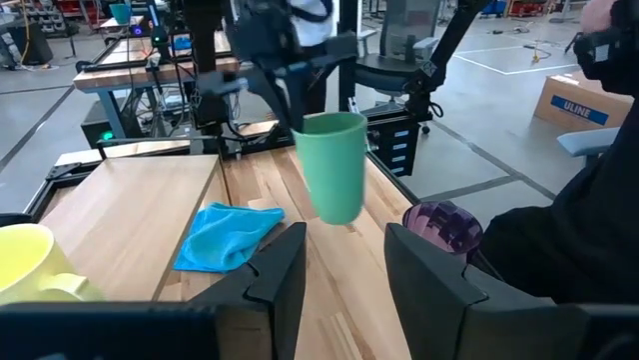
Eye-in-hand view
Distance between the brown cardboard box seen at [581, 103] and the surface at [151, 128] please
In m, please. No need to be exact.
3.58 metres.
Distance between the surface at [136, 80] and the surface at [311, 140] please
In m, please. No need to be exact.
1.59 metres.
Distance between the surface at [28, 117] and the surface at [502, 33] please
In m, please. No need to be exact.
6.73 metres.
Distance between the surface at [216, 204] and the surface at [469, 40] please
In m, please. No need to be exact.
5.86 metres.
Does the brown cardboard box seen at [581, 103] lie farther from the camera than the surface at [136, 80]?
Yes.
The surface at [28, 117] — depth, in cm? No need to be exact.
339 centimetres.
